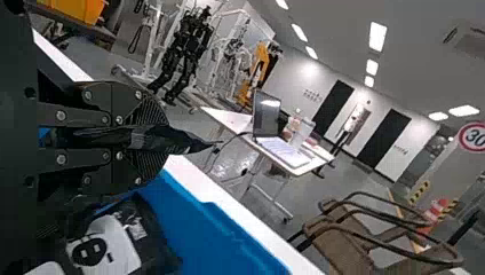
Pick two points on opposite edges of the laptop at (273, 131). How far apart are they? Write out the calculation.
Actual size ≈ 38.0 cm
Edge pixels: (254, 94), (292, 168)
Size in pixels = √((292 - 254)² + (168 - 94)²) = 83 px
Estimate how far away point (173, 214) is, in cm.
27.0
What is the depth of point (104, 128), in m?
0.138
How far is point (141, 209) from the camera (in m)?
0.256
